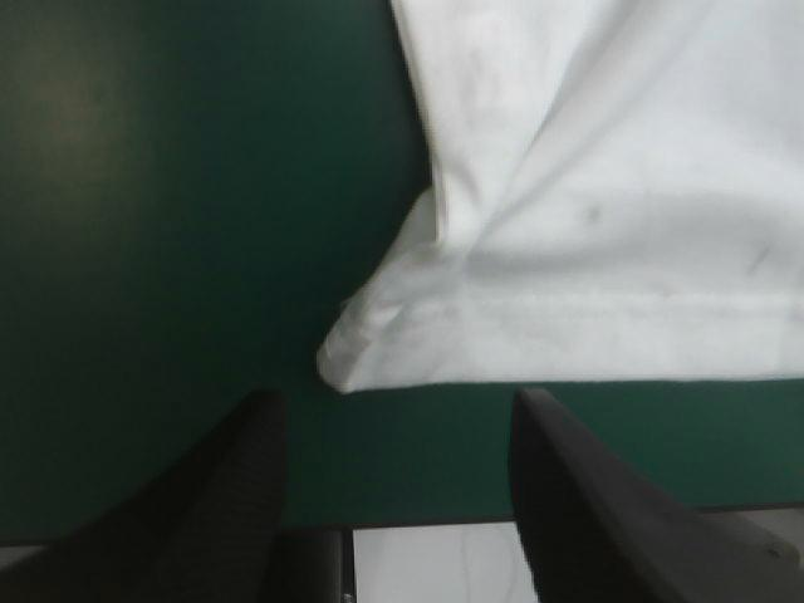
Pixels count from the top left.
Going by the hand-eye camera, the hand must shift toward the T-shirt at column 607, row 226 up.
The approach-axis offset between the TCP and the T-shirt is 41 mm.
With the gripper as reference, the T-shirt sits to the right.
